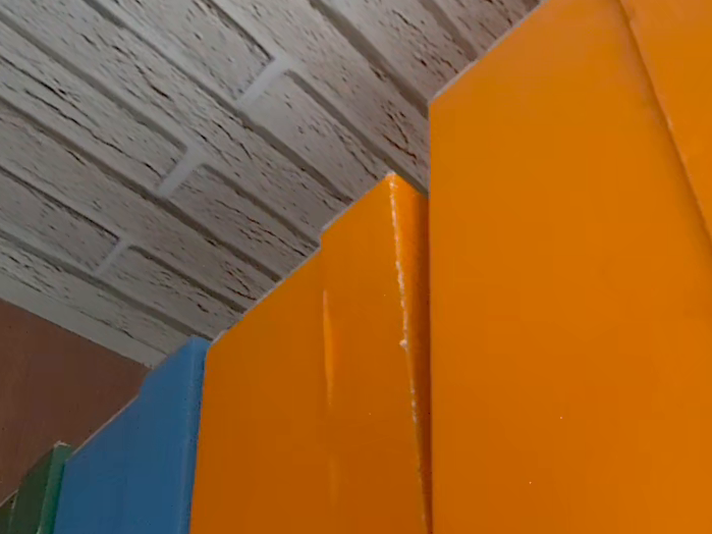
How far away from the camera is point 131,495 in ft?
0.98

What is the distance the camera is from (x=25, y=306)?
1.828 ft

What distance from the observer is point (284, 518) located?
0.711 feet

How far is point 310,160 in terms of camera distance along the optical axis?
52.3 centimetres

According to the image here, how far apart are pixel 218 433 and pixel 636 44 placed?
0.19 meters

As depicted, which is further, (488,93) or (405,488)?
(488,93)

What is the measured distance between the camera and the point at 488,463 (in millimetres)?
139

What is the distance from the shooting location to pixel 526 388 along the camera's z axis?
140mm

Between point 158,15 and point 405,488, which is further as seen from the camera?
point 158,15

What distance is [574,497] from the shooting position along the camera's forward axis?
116mm

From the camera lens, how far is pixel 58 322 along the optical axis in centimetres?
56.6

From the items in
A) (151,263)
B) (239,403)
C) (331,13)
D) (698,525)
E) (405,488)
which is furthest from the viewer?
(151,263)

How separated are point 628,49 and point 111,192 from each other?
43.7cm

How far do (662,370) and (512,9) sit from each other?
0.37 m

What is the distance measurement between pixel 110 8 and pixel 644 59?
368 mm

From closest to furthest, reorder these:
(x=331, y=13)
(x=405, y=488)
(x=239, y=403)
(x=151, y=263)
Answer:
(x=405, y=488), (x=239, y=403), (x=331, y=13), (x=151, y=263)

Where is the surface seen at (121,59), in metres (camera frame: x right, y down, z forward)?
(-0.133, -0.112, 0.483)

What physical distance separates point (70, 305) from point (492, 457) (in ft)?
1.64

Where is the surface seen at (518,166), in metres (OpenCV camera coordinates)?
(0.045, -0.025, 0.184)

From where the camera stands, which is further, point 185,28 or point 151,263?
point 151,263

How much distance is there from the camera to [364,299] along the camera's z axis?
0.23m

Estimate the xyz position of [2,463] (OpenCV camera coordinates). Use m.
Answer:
(-0.218, 0.121, 0.482)
